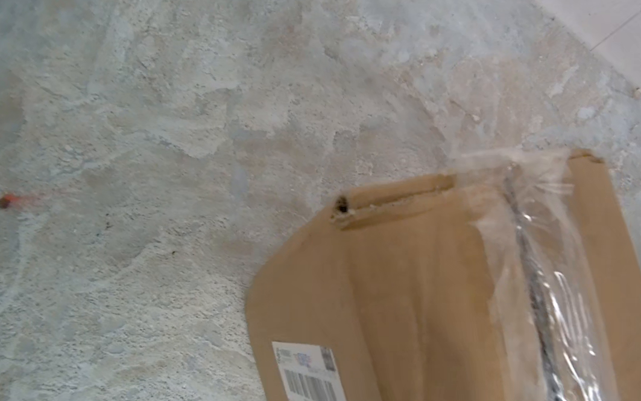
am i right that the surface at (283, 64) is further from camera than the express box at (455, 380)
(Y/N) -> Y
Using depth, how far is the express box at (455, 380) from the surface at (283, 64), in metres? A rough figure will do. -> It's about 0.25m.
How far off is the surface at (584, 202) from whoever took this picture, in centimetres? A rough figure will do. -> It's 14cm away.
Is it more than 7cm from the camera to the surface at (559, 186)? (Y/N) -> Y
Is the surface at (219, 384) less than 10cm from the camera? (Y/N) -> N
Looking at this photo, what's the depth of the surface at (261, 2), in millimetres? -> Somewhere near 316mm.
